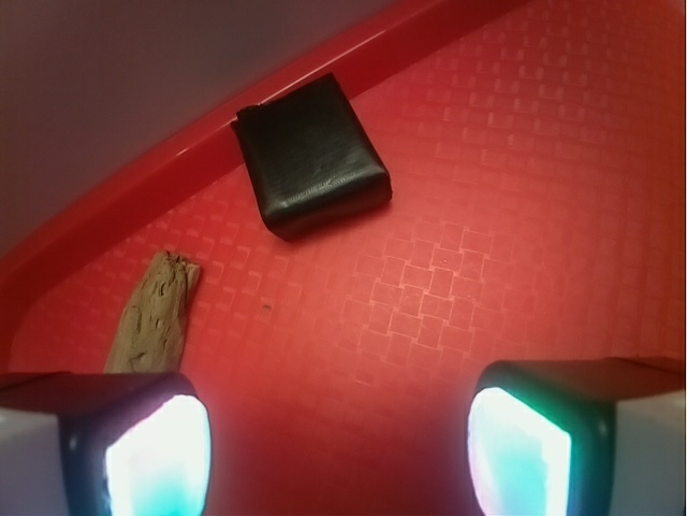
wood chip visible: yes
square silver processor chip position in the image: not in this picture
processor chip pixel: can't see any processor chip
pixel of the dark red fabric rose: not in this picture
